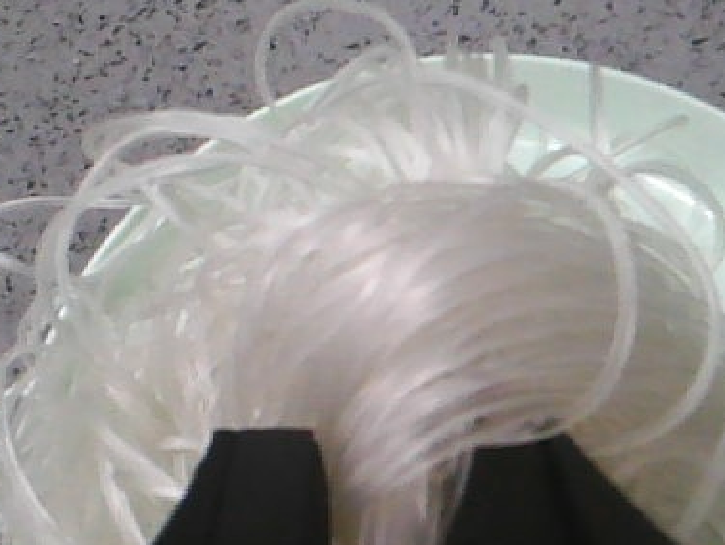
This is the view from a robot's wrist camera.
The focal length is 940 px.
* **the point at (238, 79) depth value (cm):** 24.5
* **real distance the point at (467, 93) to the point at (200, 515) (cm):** 7.7
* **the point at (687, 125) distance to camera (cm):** 20.5
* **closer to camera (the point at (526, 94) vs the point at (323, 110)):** point at (323, 110)
